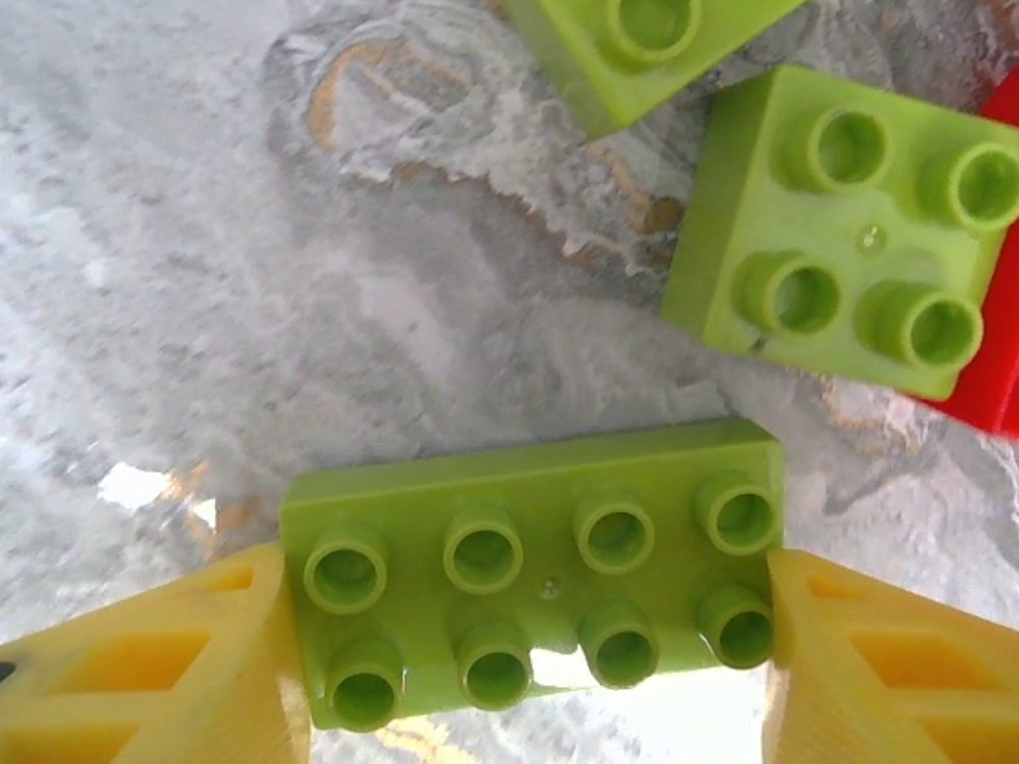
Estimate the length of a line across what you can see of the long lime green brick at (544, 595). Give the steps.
Actual size ≈ 3.2 cm
Edges: (525, 447), (556, 689)
Apparent size = √((556 − 525)² + (689 − 447)²) = 244 px
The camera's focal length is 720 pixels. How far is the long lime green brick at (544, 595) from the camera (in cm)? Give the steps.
Distance from the camera = focal length × actual size / apparent size = 720 × 3.2 / 244 = 9.4 cm
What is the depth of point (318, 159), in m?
0.091
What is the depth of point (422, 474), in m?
0.092
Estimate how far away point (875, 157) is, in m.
0.074
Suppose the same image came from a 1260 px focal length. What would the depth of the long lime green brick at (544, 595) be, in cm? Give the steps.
Distance from the camera = focal length × actual size / apparent size = 1260 × 3.2 / 244 = 16.5 cm
